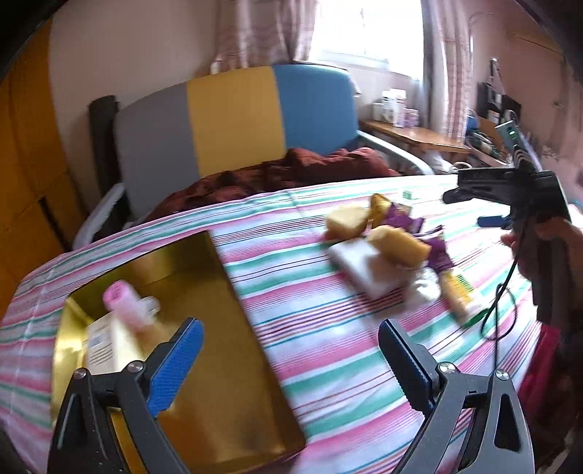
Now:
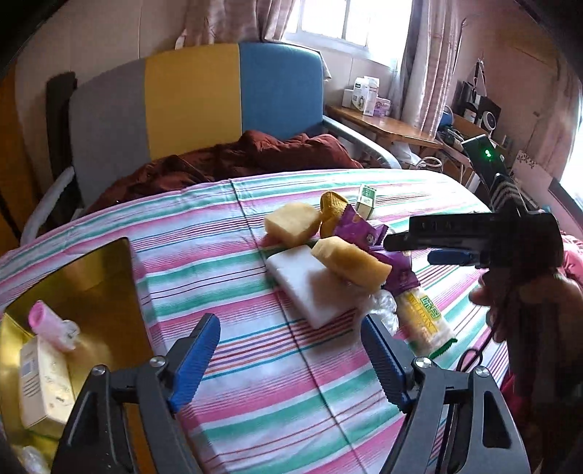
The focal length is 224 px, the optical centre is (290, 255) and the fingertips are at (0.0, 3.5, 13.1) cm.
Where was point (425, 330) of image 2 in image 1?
[461, 300]
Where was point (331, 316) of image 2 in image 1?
[386, 290]
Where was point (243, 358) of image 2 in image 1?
[316, 323]
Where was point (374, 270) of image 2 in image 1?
[418, 250]
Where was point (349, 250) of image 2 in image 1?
[398, 234]
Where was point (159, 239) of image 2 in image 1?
[231, 237]
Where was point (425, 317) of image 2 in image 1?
[461, 290]
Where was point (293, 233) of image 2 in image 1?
[349, 227]
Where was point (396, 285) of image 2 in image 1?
[435, 263]
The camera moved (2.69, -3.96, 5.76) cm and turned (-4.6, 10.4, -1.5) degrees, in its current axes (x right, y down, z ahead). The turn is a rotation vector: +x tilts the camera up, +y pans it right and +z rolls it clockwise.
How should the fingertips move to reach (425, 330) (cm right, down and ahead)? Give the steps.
In image 1: (461, 300)
Lens distortion: large, but it has little effect on this depth
Without the rotation = (461, 300) rotated by (4.6, -10.4, 1.5) degrees = (402, 281)
Shift in y = 281 - 330 = -49 px
Pixels from centre = 281 - 255 = 26 px
Depth = (focal length · move down - pixels from centre · move ahead) / shift = (224 · (-3.96) - 26 · 5.76) / (-49) = (-887.04 - 149.76) / (-49) = -1036.8 / (-49) = 21.2 cm
Right of the camera ≈ 15.4 cm
Down from the camera ≈ 8.7 cm
Offset = (right, down, depth) - fingertips = (15.4, 8.7, 21.2) - (0.0, 3.5, 13.1) = (15.4, 5.2, 8.1) cm
If I closed now, would that point be between the fingertips? no
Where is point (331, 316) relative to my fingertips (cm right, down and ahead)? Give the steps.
In image 1: (386, 290)
Lens distortion: small
Without the rotation = (386, 290) rotated by (4.6, -10.4, 1.5) degrees = (340, 272)
Shift in y = 272 - 316 = -44 px
Pixels from centre = 272 - 255 = 17 px
Depth = (focal length · move down - pixels from centre · move ahead) / shift = (224 · (-3.96) - 17 · 5.76) / (-44) = (-887.04 - 97.92) / (-44) = -984.96 / (-44) = 22.4 cm
Right of the camera ≈ 4.3 cm
Down from the camera ≈ 6.4 cm
Offset = (right, down, depth) - fingertips = (4.3, 6.4, 22.4) - (0.0, 3.5, 13.1) = (4.3, 2.9, 9.3) cm
If I closed now, would that point be between the fingertips? no
